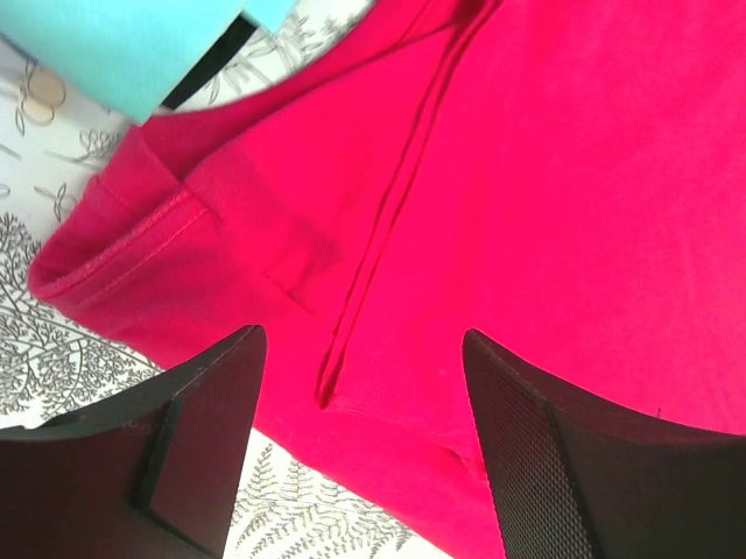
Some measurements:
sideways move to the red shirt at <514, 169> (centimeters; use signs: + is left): -7.2
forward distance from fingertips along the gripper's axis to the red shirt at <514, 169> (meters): 0.099
